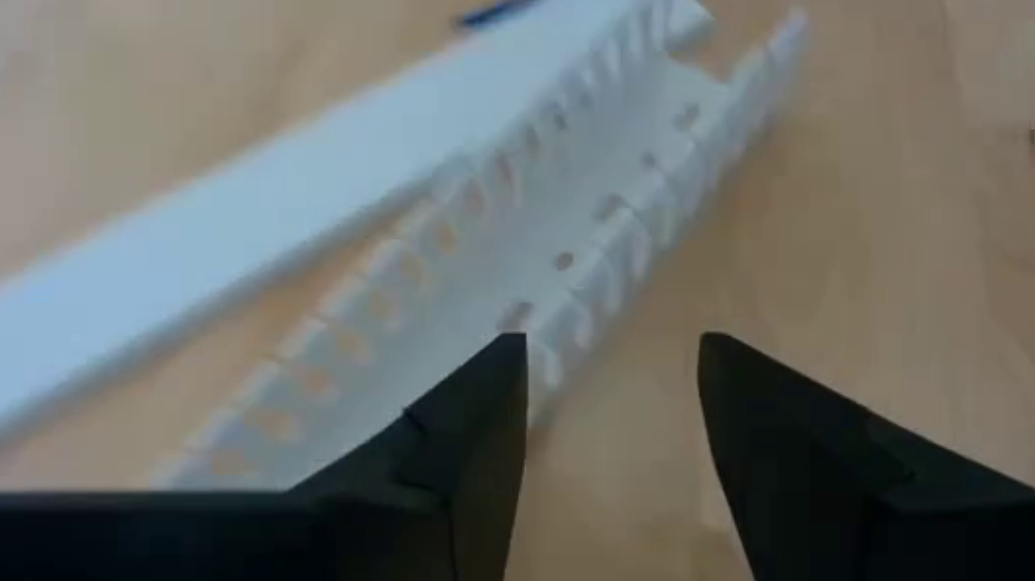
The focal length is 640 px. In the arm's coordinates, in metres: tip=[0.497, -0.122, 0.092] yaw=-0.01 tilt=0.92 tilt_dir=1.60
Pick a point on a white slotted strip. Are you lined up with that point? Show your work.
White slotted strip: pixel (578, 228)
Where the gripper would land if lowered straight down: (612, 478)
Gap right in the picture ≈ -0.009 m
Gap up in the picture ≈ 0.081 m
Picture right, in the arm's axes = (cos(yaw), sin(yaw)) = (cos(-0.01), sin(-0.01)) = (1.000, -0.010)
Picture up, in the arm's axes = (-sin(yaw), cos(yaw)) = (0.010, 1.000)
Move = gap right × picture right + gap up × picture up = -0.009 × (1.000, -0.010) + 0.081 × (0.010, 1.000) = (-0.008, 0.081) m
Goal = tip + move = (0.497, -0.122) + (-0.008, 0.081) = (0.489, -0.041) m
Distance to move = √((-0.008)² + 0.081²) = 0.081 m
Lined up (within 0.02 m)? 0.081 ≥ 0.02, so no
